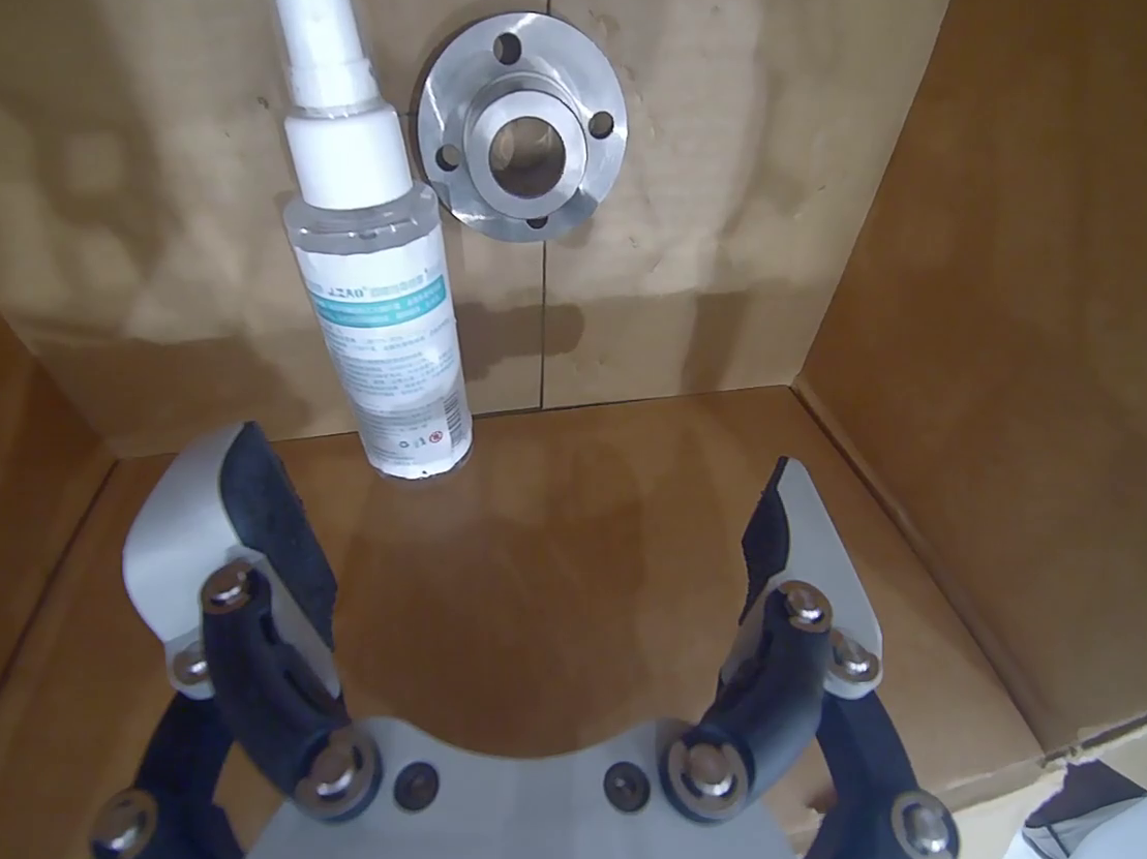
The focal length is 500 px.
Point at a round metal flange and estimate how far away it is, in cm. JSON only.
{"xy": [520, 113], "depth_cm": 11.3}
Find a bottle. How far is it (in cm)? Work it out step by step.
Pixel: (364, 229)
Edge pixels: (293, 248), (436, 199)
Apparent size = √((436 − 293)² + (248 − 199)²) = 151 px
Actual size ≈ 3.8 cm
Distance from the camera = focal length × actual size / apparent size = 500 × 3.8 / 151 = 12.6 cm
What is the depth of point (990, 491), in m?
0.132
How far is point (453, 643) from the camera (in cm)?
14.1
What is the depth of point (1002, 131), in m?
0.116
